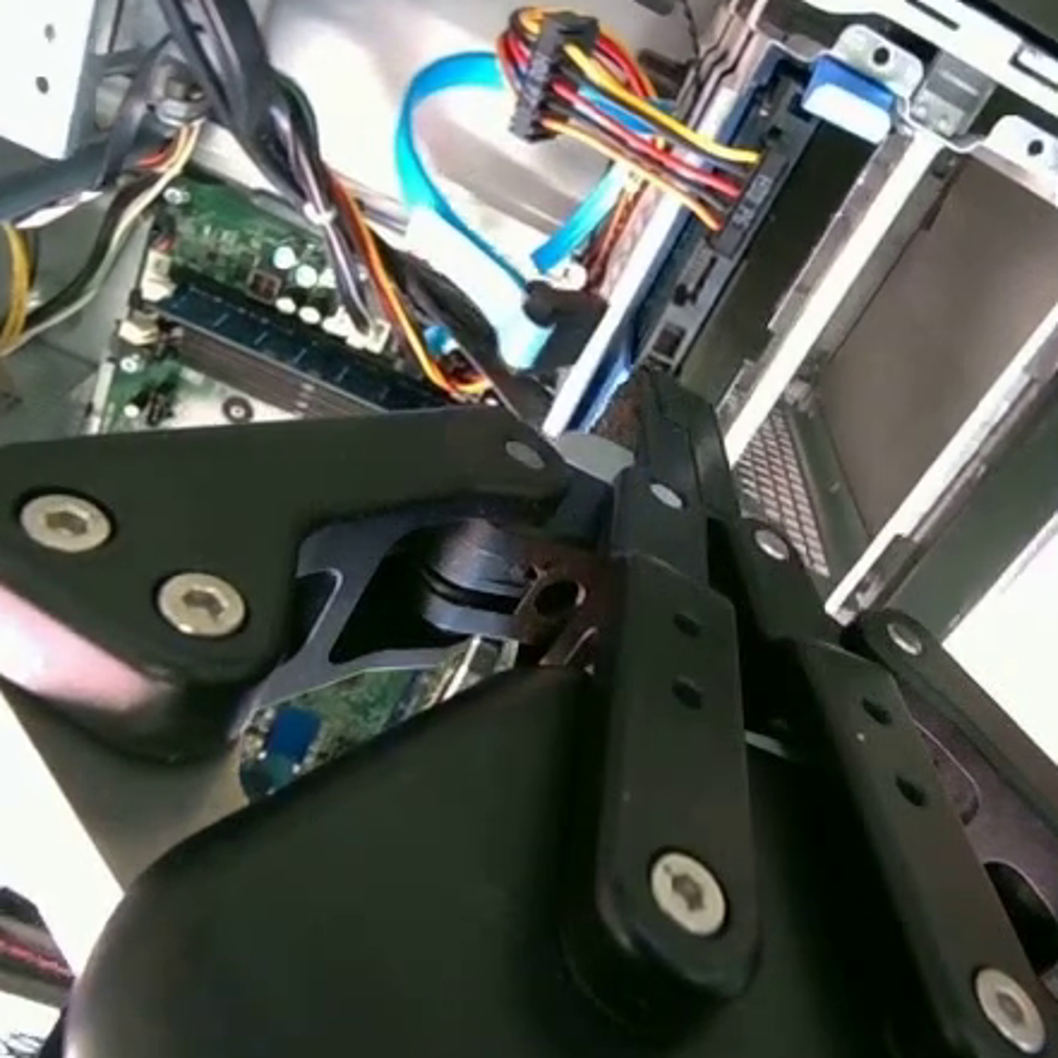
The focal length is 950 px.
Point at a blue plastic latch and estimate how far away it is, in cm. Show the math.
Pixel: (843, 97)
Endpoints: (809, 80), (891, 121)
Apparent size = sqrt((891 - 809)^2 + (121 - 80)^2) = 92 px
Real size: about 1.7 cm
Distance = focal length * real size / apparent size = 950 * 1.7 / 92 = 17.6 cm
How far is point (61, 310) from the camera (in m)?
0.35
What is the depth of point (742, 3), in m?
0.24
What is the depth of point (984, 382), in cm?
24.5
